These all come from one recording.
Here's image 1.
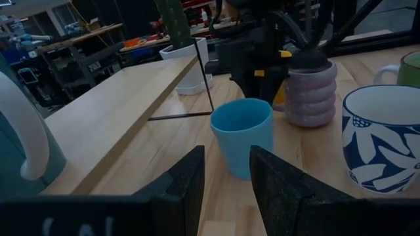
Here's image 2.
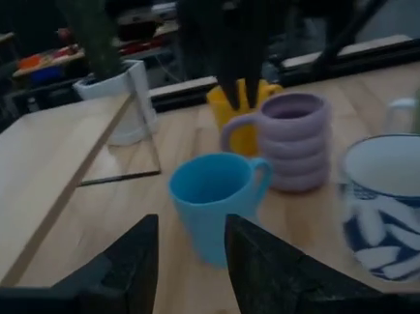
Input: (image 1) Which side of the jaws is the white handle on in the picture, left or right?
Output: left
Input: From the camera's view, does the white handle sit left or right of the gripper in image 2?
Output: right
